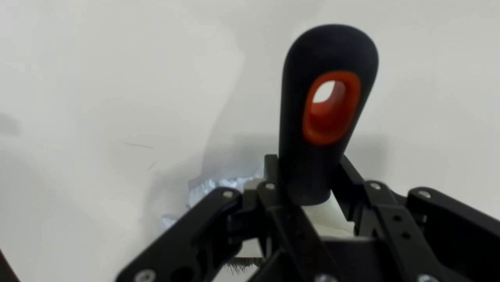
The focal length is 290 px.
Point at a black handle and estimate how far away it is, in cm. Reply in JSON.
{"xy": [332, 53], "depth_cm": 10.0}
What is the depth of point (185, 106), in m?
0.277
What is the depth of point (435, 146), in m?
0.297
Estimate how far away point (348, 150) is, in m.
0.295
